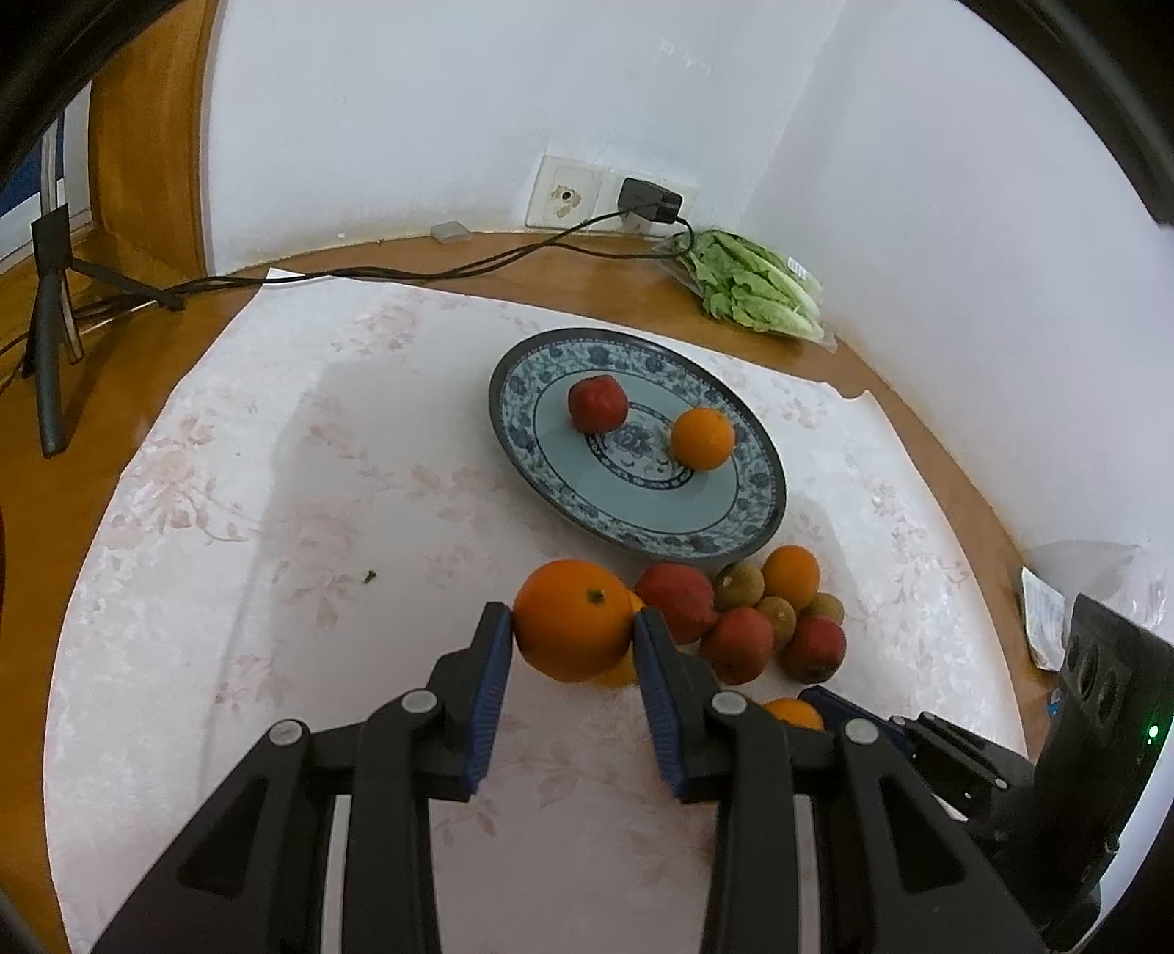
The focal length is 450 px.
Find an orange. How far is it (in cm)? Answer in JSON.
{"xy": [574, 621], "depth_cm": 11.2}
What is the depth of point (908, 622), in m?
0.235
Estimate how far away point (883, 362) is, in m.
0.533
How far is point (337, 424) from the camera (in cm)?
19.9
